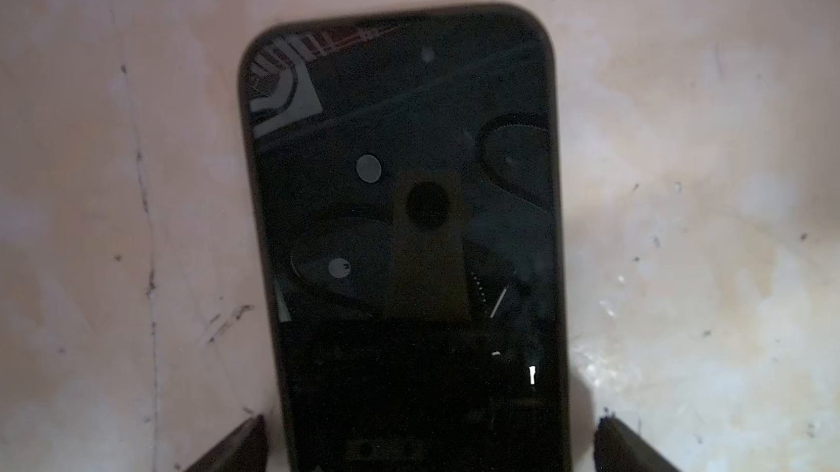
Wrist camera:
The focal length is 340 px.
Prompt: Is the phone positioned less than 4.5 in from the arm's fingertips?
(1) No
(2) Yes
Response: 2

